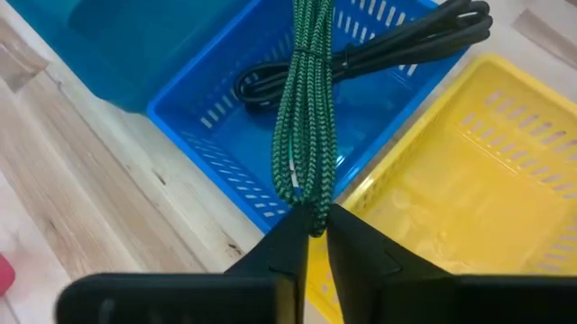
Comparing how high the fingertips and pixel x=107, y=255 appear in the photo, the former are higher.
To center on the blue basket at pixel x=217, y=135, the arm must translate left.
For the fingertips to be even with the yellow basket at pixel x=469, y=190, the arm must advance 7.5 cm.
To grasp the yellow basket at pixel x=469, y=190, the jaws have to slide right.
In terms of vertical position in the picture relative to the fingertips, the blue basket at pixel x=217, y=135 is further up.
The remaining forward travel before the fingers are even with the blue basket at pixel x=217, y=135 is 11.3 cm.
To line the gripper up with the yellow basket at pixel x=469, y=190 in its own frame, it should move 10.6 cm to the right and 2.6 cm down.
